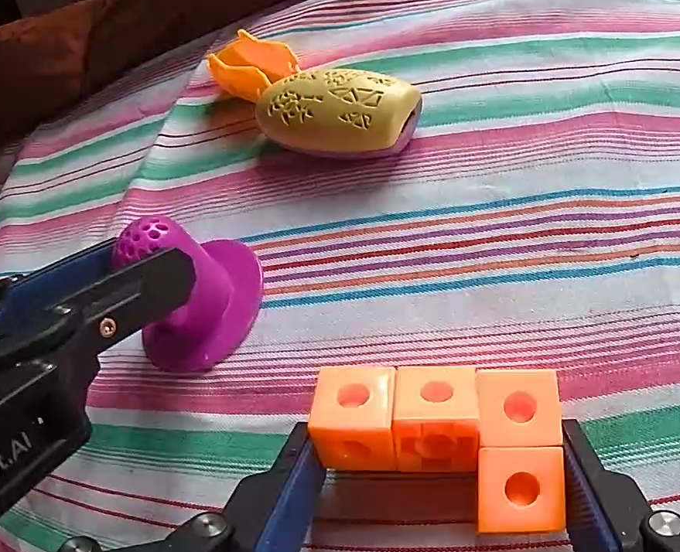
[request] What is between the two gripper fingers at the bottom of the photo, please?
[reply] Four joined orange cubes.
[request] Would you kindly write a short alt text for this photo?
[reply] Black robot gripper fingers and colourful plastic objects are seen over a striped cloth.
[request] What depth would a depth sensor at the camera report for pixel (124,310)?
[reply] 4.6 inches.
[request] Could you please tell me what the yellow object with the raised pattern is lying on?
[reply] It is lying on a cloth with colourful stripes.
